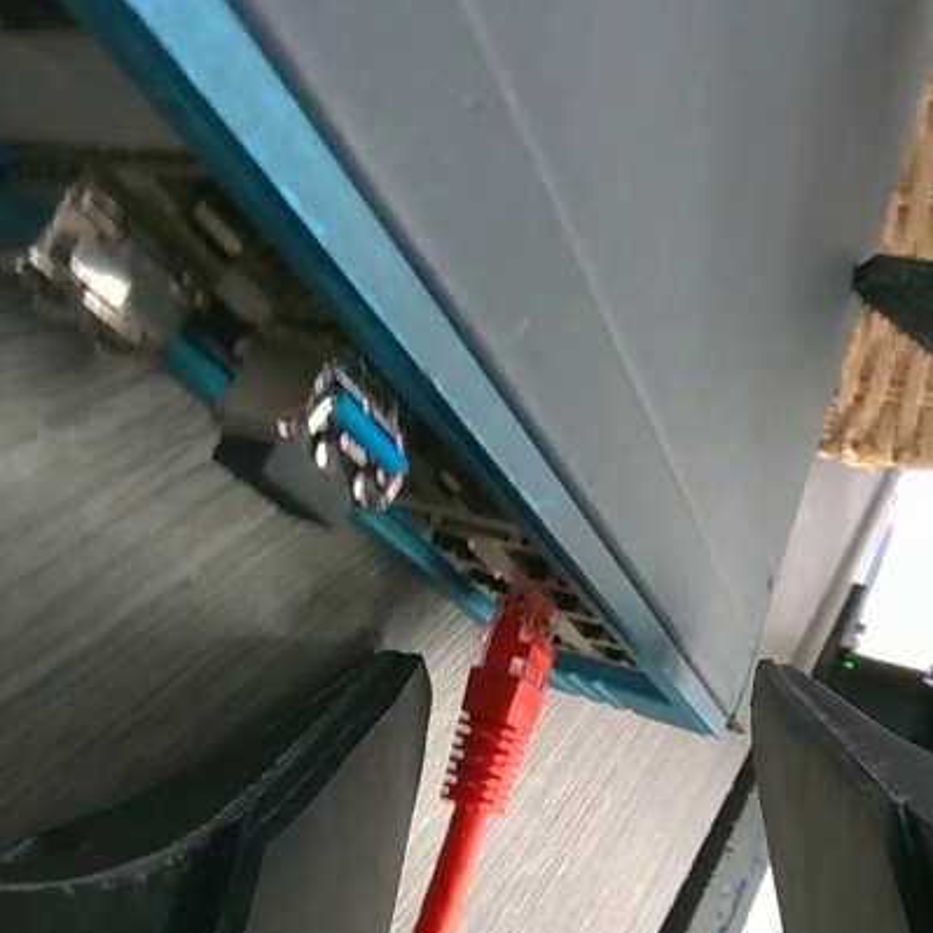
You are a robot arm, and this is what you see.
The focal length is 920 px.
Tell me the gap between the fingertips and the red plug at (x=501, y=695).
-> 14 mm
